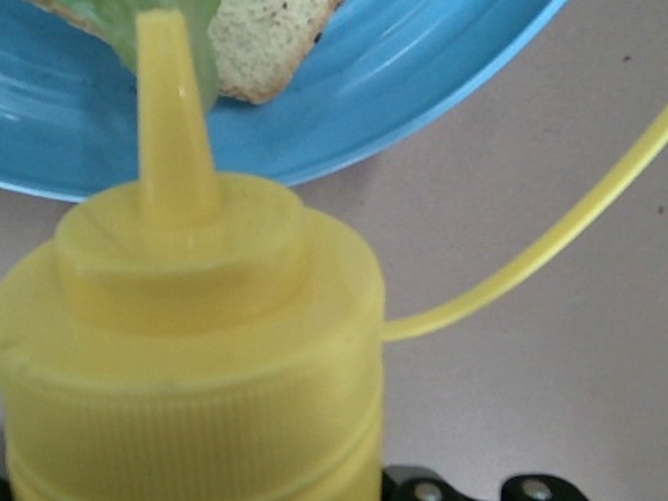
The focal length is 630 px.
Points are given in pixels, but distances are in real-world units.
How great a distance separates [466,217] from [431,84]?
0.07m

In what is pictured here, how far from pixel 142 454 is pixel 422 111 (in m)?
0.10

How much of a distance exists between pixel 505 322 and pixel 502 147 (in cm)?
8.3

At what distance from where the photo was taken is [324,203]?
7.70 inches

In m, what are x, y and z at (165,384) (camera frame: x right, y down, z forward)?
(-0.020, 0.015, 0.073)

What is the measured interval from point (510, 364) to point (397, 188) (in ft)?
0.37

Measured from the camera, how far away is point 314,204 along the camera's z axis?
195 mm

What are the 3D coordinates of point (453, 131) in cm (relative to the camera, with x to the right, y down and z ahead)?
(3.5, -3.5, 18.7)

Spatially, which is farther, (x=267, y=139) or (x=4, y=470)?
(x=4, y=470)

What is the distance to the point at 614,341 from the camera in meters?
0.27

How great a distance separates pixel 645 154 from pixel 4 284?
18.5cm

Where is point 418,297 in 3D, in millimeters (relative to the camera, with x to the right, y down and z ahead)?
(30, 17, 233)

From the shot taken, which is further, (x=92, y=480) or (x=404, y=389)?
(x=404, y=389)

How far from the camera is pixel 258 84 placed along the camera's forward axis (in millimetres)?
144

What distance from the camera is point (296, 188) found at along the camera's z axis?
18.9 centimetres

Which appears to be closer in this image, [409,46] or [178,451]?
[178,451]

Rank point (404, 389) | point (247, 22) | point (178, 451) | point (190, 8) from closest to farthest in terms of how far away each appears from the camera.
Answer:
point (178, 451) → point (190, 8) → point (247, 22) → point (404, 389)

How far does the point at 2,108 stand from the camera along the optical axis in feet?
0.46

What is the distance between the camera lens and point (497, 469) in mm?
330

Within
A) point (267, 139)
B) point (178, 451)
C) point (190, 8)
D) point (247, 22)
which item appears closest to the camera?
point (178, 451)

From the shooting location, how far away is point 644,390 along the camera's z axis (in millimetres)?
304

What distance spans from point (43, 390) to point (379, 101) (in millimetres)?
103

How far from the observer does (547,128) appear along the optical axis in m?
0.19
